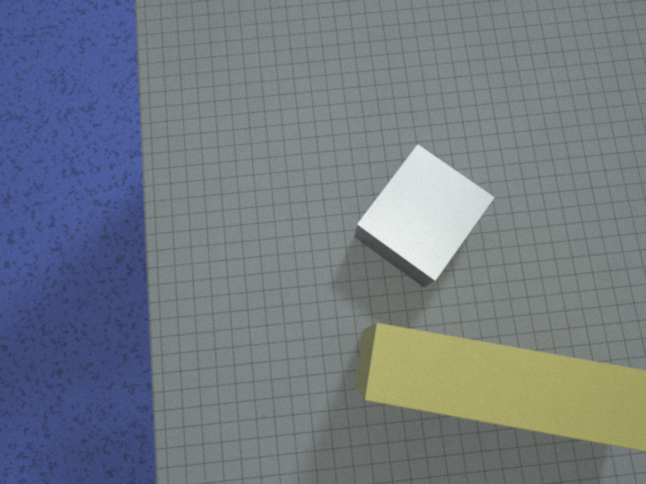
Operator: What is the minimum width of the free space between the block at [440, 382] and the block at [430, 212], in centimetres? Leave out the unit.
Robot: 4
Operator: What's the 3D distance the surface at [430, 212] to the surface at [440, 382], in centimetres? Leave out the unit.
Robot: 12
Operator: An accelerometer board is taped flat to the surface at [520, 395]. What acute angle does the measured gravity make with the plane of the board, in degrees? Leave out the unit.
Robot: 90
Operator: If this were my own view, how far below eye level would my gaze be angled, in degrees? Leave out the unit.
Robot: 79
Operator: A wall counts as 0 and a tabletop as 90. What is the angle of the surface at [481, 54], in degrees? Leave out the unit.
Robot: 90
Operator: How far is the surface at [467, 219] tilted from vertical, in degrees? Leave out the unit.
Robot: 90
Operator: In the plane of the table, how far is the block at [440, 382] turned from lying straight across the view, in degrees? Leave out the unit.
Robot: 10
